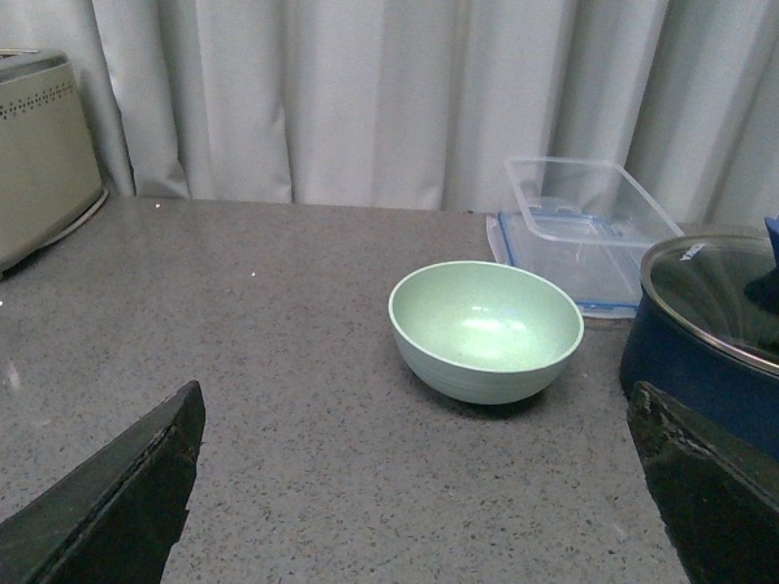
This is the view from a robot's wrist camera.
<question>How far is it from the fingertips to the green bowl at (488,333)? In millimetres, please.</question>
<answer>336</answer>
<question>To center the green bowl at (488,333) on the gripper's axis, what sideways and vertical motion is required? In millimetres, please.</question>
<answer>right: 93 / down: 181</answer>
